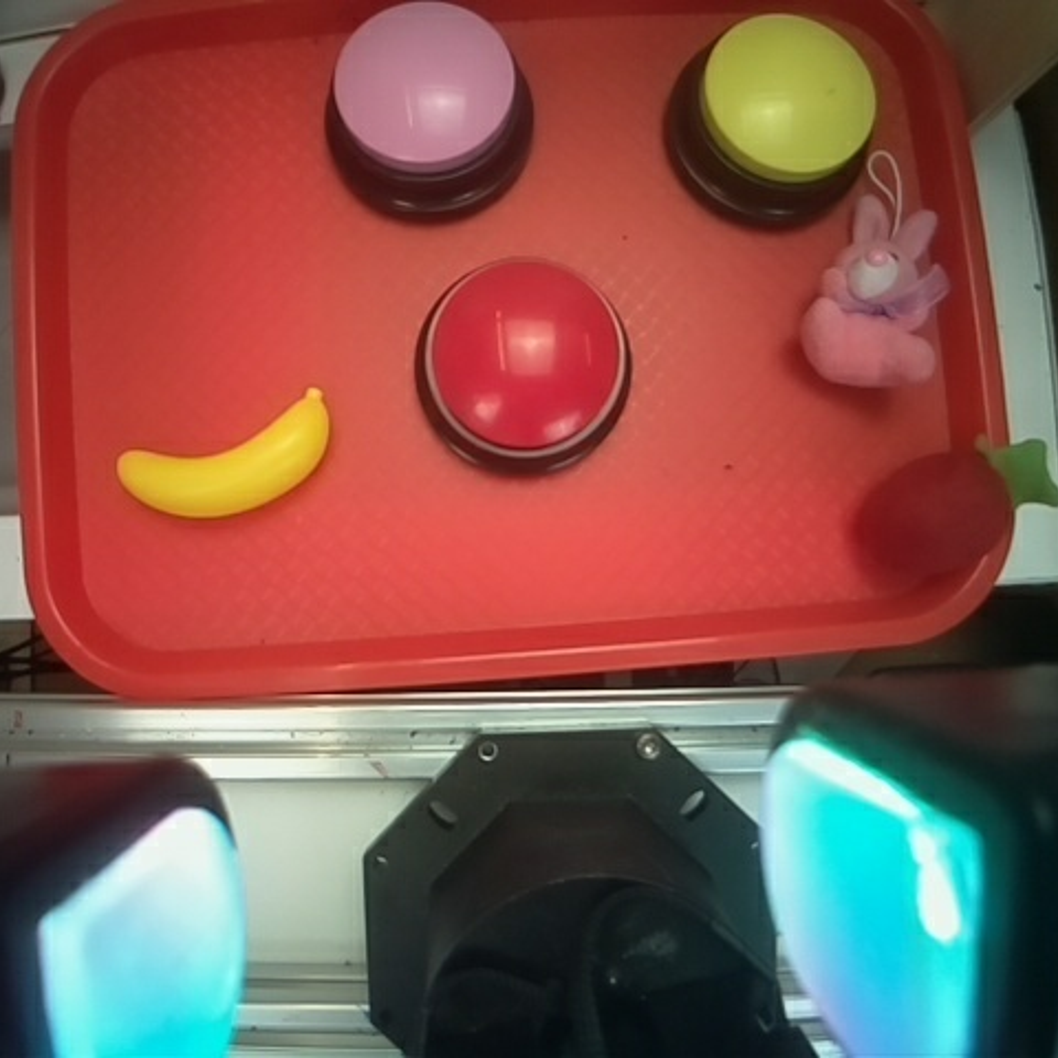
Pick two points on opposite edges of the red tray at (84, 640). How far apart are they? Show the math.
True span ≈ 40.8 cm
Opposite edges: (17, 355), (993, 326)
Span in pixels = √((993 - 17)² + (355 - 326)²) = 976 px
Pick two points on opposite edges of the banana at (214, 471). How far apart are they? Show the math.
True span ≈ 8.2 cm
Opposite edges: (136, 498), (328, 433)
Span in pixels = √((328 - 136)² + (498 - 433)²) = 203 px
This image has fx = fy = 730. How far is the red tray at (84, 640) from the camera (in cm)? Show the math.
Distance = focal length · true span / span in pixels = 730 · 40.8 / 976 = 30.5 cm
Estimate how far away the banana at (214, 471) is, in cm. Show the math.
Distance = focal length · true span / span in pixels = 730 · 8.2 / 203 = 29.5 cm
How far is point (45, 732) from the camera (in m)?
0.288
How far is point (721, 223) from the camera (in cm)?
30.5
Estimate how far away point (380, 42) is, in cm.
26.9
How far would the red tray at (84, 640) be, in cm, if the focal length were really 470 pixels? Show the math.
Distance = focal length · true span / span in pixels = 470 · 40.8 / 976 = 19.6 cm
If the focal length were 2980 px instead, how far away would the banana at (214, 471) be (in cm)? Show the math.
Distance = focal length · true span / span in pixels = 2980 · 8.2 / 203 = 120.4 cm
